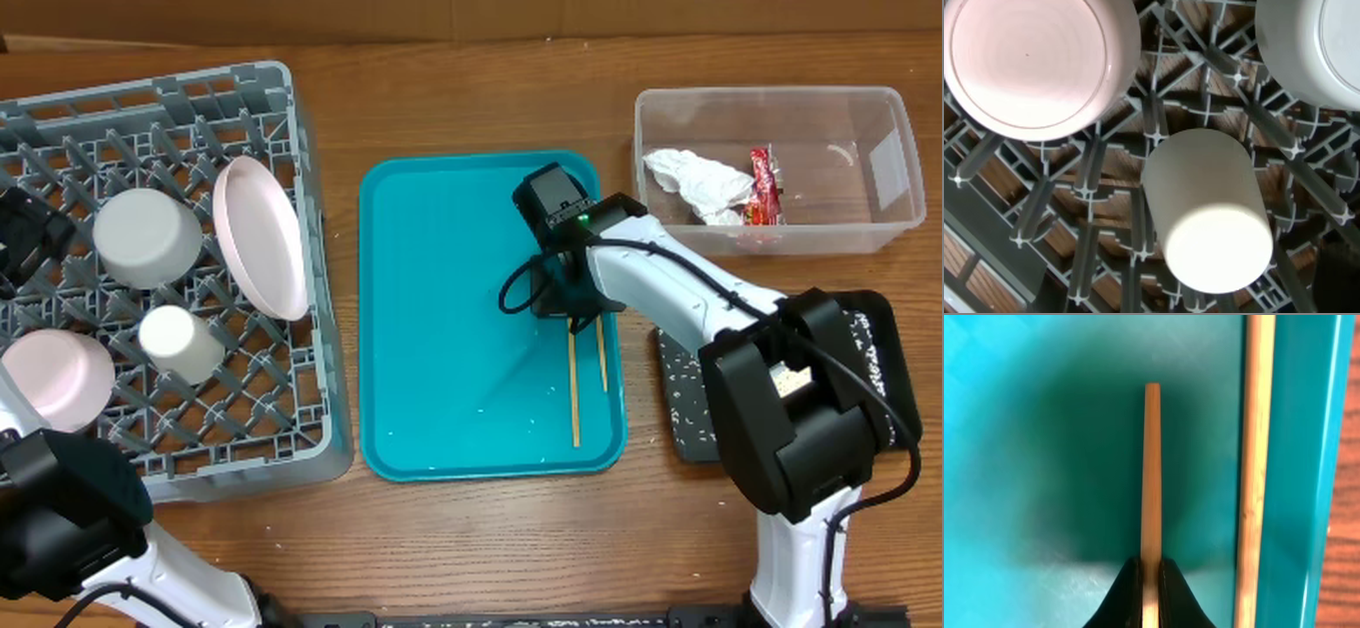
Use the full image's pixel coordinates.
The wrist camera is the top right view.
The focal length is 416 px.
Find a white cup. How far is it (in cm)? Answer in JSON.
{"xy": [1209, 215], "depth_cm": 20.9}
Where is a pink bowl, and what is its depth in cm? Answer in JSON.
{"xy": [1037, 37], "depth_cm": 20.7}
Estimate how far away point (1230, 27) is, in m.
0.283
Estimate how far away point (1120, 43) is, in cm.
21.1
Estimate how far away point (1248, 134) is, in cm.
30.3
